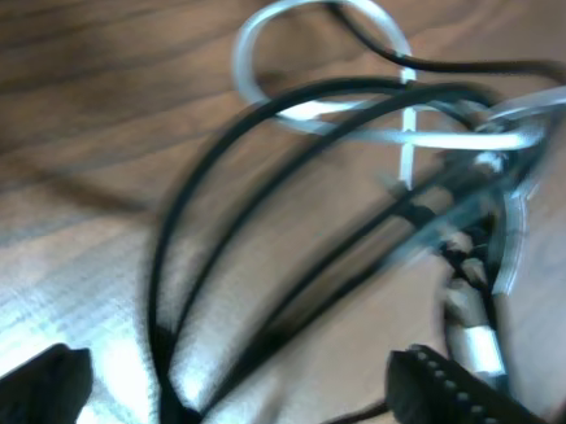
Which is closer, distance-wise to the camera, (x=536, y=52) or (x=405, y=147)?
(x=405, y=147)

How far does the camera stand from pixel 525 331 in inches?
14.68

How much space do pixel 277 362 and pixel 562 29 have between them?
344mm

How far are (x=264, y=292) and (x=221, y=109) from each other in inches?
3.40

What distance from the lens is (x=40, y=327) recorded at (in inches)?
5.54

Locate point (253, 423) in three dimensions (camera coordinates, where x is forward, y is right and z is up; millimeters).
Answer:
(204, -15, -104)

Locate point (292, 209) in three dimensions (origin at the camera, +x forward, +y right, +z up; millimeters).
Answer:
(206, 4, 1)

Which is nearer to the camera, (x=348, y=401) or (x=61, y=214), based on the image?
(x=61, y=214)

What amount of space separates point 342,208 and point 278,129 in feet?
0.19

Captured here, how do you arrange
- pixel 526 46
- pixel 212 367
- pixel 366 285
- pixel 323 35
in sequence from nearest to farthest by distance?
pixel 212 367 → pixel 323 35 → pixel 366 285 → pixel 526 46

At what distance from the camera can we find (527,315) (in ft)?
1.22

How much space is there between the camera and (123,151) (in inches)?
6.05

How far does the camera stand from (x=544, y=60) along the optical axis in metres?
0.34

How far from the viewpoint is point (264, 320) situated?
0.662 feet

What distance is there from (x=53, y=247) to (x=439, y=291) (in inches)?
9.38

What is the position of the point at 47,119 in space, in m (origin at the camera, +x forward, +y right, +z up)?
(0.137, -0.080, 0.032)

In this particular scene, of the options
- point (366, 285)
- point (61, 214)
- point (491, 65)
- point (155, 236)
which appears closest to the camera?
point (61, 214)

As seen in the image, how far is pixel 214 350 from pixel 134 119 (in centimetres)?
10.5

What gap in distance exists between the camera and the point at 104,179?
0.15 metres

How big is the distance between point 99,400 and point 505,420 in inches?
5.69

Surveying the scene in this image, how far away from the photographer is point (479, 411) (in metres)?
0.07

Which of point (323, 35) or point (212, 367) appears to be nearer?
point (212, 367)

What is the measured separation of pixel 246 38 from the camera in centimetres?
18.1
